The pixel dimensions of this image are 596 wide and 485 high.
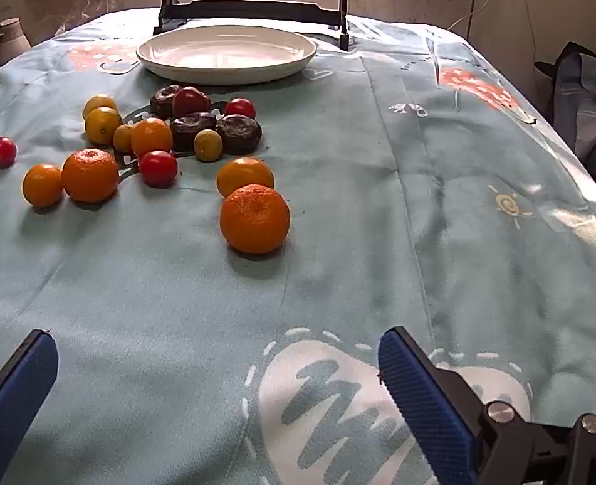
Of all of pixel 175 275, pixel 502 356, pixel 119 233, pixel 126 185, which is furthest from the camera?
pixel 126 185

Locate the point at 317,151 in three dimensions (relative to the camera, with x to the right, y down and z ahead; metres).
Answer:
(0.019, -0.081, 0.342)

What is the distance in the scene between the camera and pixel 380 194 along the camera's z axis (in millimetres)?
300

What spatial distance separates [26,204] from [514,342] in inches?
14.64

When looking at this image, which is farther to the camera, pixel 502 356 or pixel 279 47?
pixel 279 47

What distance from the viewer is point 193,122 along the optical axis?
337mm

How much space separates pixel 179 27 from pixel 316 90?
1.469 feet

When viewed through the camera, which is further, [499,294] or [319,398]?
[499,294]

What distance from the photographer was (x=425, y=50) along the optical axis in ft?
2.06

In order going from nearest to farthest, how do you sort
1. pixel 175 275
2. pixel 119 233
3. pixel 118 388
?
pixel 118 388
pixel 175 275
pixel 119 233

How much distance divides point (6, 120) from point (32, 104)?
1.71 inches

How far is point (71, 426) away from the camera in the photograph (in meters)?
0.14

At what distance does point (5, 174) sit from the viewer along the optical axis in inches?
11.28

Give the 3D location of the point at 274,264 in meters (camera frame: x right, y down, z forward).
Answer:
(-0.014, 0.014, 0.241)

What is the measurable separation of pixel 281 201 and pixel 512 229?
0.19m

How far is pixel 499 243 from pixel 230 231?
19.9 cm

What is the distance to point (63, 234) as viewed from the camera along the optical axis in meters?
0.24

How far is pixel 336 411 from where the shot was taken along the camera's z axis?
162mm

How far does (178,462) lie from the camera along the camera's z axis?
0.455 ft

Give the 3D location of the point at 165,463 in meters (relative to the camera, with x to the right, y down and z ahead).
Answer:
(-0.051, 0.095, 0.138)

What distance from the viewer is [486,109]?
0.45 metres

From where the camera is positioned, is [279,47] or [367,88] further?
[279,47]

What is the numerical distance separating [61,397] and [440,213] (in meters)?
0.28
